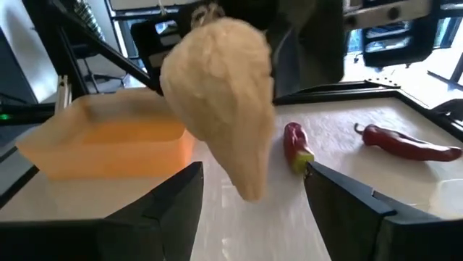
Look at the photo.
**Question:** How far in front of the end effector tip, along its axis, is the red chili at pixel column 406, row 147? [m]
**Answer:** 0.231 m

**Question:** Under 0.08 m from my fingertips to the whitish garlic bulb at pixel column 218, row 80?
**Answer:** Yes

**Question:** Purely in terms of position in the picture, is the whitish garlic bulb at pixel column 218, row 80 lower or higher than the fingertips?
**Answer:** Higher

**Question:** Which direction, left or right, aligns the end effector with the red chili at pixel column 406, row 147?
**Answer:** Right

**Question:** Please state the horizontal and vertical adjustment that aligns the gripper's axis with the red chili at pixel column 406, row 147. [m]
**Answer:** 0.252 m to the right / 0.093 m down

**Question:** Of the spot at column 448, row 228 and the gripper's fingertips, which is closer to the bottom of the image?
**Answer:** The spot at column 448, row 228

